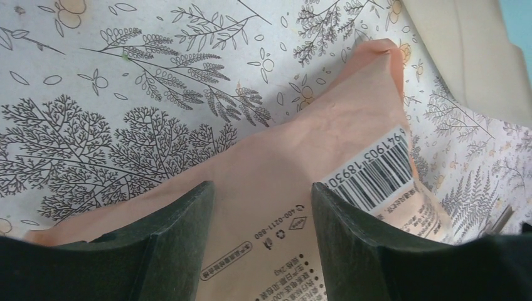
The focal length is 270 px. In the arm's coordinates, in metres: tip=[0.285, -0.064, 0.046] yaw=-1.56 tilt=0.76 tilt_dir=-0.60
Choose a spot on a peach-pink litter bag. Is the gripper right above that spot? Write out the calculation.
Peach-pink litter bag: pixel (337, 140)
Going straight down, the gripper lands at: (263, 187)
Gap right in the picture ≈ 0.043 m
Gap up in the picture ≈ 0.024 m
Picture right, in the arm's axes = (cos(yaw), sin(yaw)) = (cos(-1.56), sin(-1.56)) = (0.011, -1.000)
Picture up, in the arm's axes = (-sin(yaw), cos(yaw)) = (1.000, 0.011)
Move = gap right × picture right + gap up × picture up = 0.043 × (0.011, -1.000) + 0.024 × (1.000, 0.011) = (0.024, -0.043) m
Goal = tip + move = (0.285, -0.064) + (0.024, -0.043) = (0.309, -0.107) m
Length of the move = √(0.024² + (-0.043)²) = 0.049 m
Lined up (within 0.02 m)? 0.049 ≥ 0.02, so no
